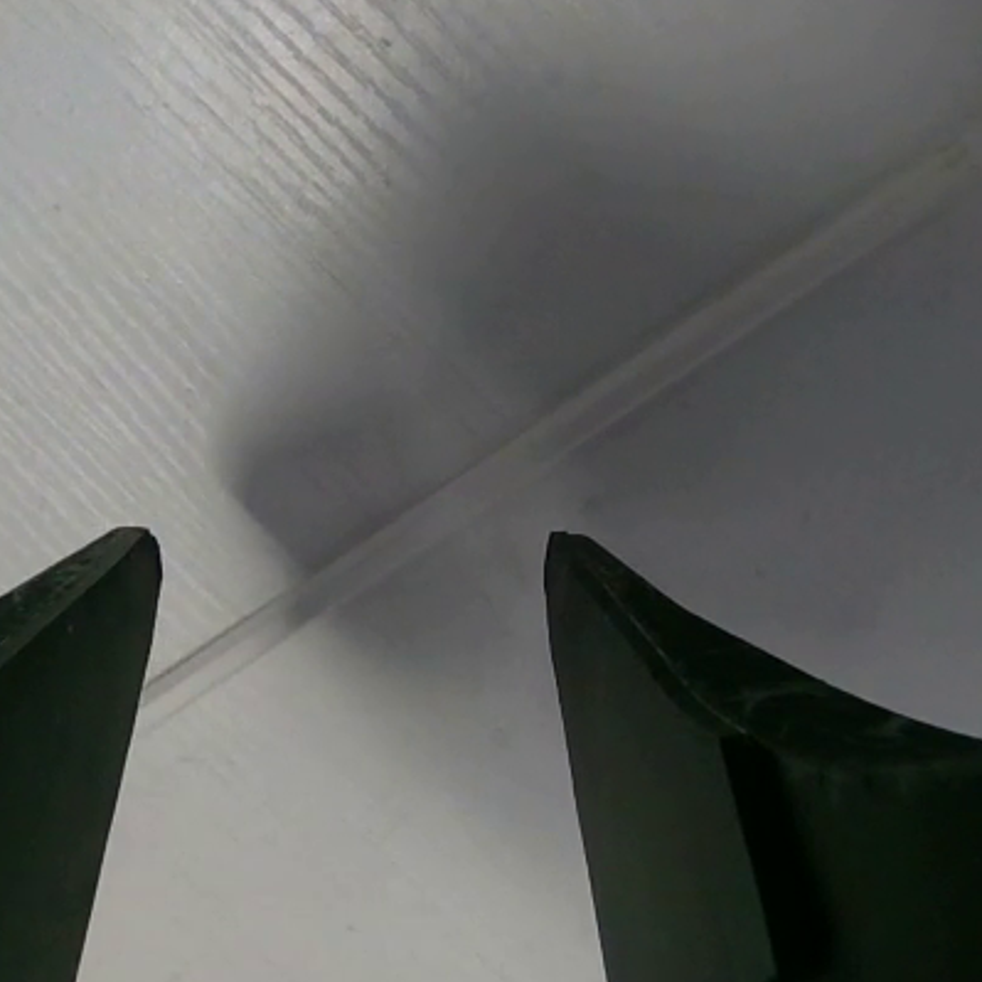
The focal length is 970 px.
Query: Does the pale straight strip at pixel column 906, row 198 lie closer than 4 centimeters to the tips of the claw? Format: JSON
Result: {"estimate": false}
